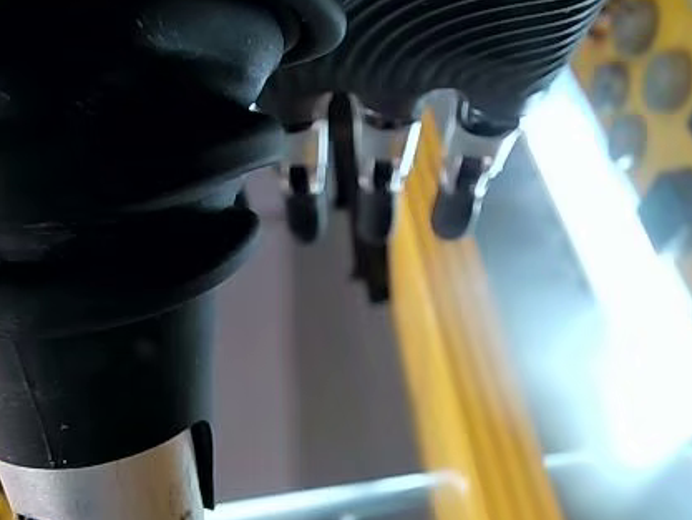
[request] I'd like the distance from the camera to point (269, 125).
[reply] That's 6.5 cm.
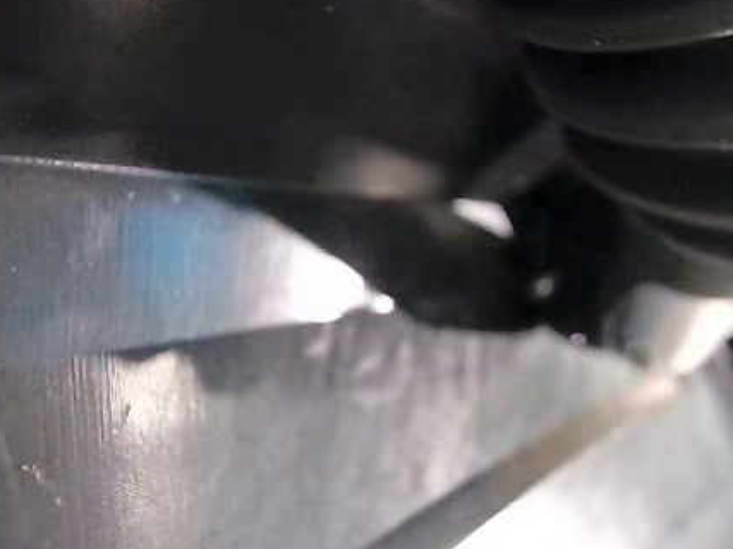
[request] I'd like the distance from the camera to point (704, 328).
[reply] That's 9.9 cm.
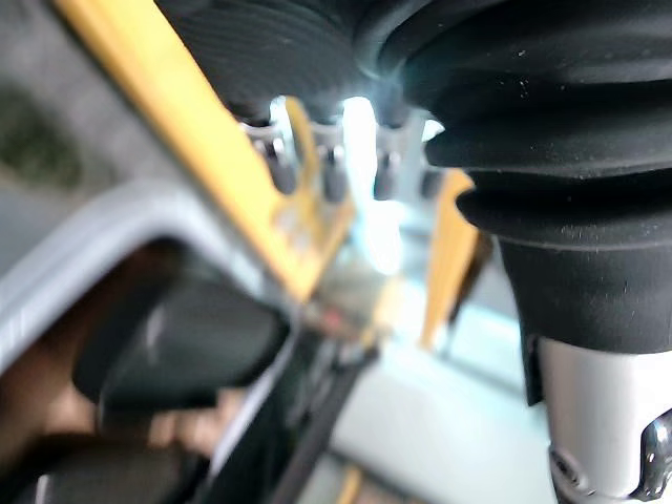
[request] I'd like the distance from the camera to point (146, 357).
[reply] That's 22.8 cm.
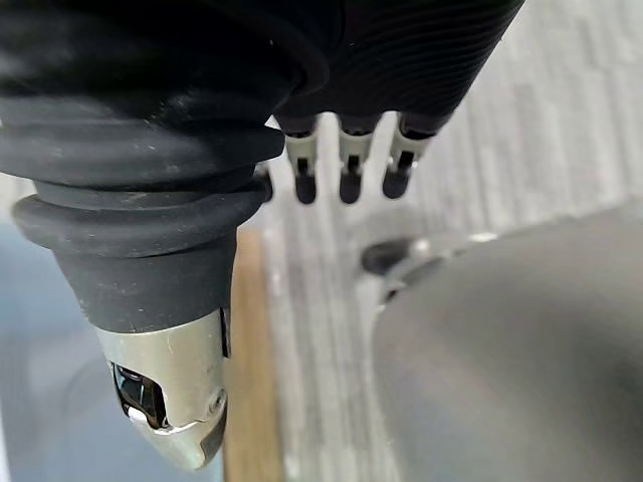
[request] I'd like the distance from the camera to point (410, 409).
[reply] That's 13.2 cm.
